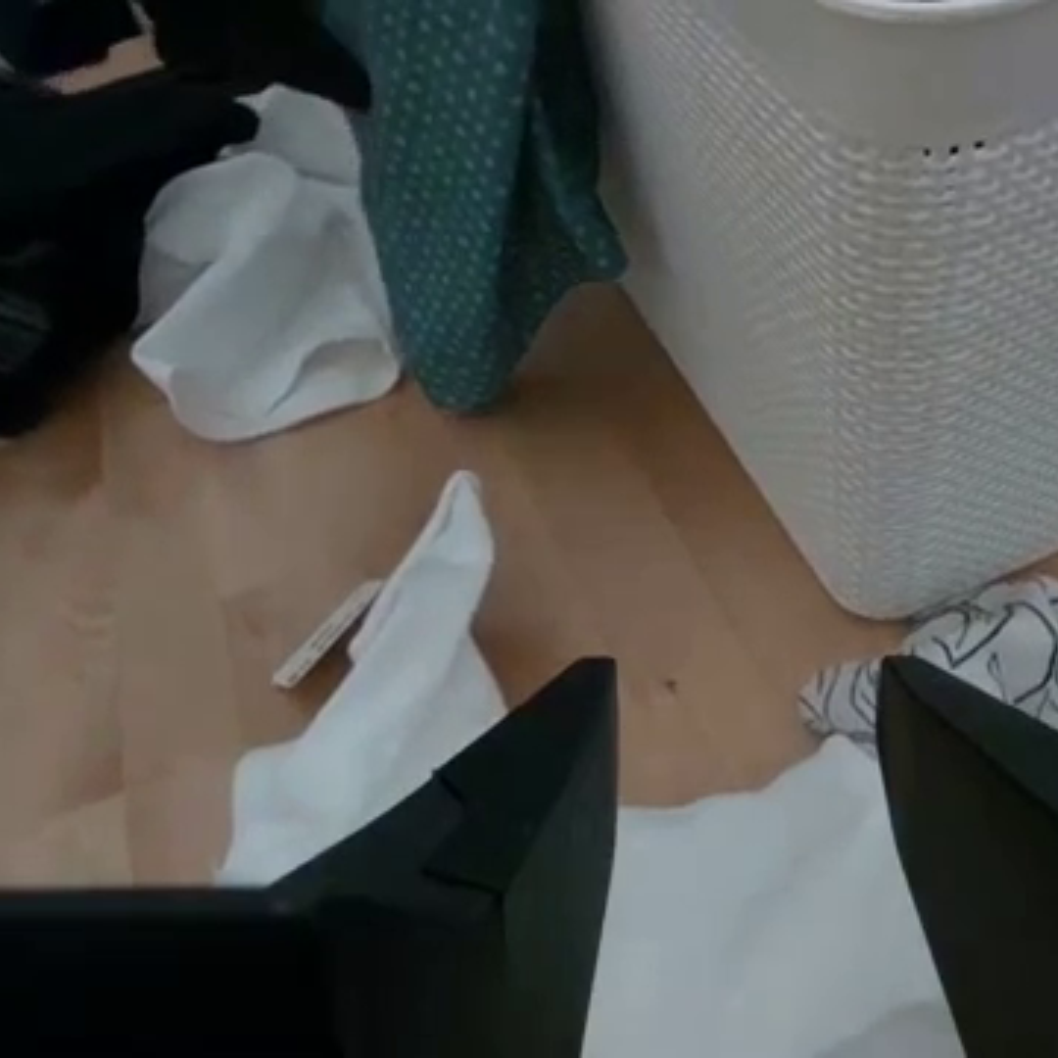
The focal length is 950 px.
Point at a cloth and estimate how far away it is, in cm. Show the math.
Location: (495, 233)
Edges: (368, 213), (597, 161)
Size in pixels = sqrt((597 - 368)^2 + (213 - 161)^2) = 235 px
Real size: about 8.9 cm
Depth = focal length * real size / size in pixels = 950 * 8.9 / 235 = 36.0 cm
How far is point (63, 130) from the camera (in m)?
0.461
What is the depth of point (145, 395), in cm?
46.5
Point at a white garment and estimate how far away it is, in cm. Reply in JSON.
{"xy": [260, 351], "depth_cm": 44.4}
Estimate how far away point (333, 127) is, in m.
0.512
